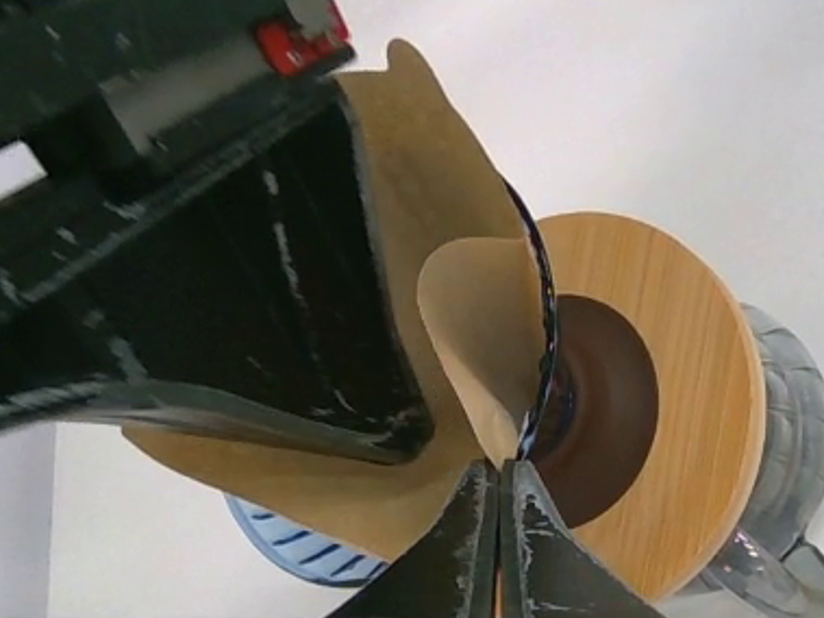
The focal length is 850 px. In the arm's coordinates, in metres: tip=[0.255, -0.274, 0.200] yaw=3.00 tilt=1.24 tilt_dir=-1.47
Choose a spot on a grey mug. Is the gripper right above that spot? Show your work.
Grey mug: pixel (792, 471)
Where the gripper would land: (698, 523)
Error right in the picture ~ 0.003 m
Error up in the picture ~ 0.023 m
Picture right, in the arm's axes = (cos(yaw), sin(yaw)) = (cos(3.00), sin(3.00)) = (-0.990, 0.141)
Picture up, in the arm's axes = (-sin(yaw), cos(yaw)) = (-0.141, -0.990)
Move = error right * picture right + error up * picture up = 0.003 * (-0.990, 0.141) + 0.023 * (-0.141, -0.990) = (-0.006, -0.022) m
Target = tip + move = (0.255, -0.274) + (-0.006, -0.022) = (0.249, -0.296) m
Length of the move = sqrt((-0.006)**2 + (-0.022)**2) = 0.023 m
Lined up (within 0.02 m)? 0.023 >= 0.02, so no
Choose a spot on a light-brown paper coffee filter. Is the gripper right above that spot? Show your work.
Light-brown paper coffee filter: pixel (462, 297)
Where the gripper would land: (698, 523)
Error right in the picture ~ -0.011 m
Error up in the picture ~ 0.038 m
Picture right, in the arm's axes = (cos(yaw), sin(yaw)) = (cos(3.00), sin(3.00)) = (-0.990, 0.141)
Picture up, in the arm's axes = (-sin(yaw), cos(yaw)) = (-0.141, -0.990)
Move = error right * picture right + error up * picture up = -0.011 * (-0.990, 0.141) + 0.038 * (-0.141, -0.990) = (0.006, -0.039) m
Target = tip + move = (0.255, -0.274) + (0.006, -0.039) = (0.261, -0.313) m
Length of the move = sqrt(0.006**2 + (-0.039)**2) = 0.039 m
Lined up (within 0.02 m)? 0.039 >= 0.02, so no
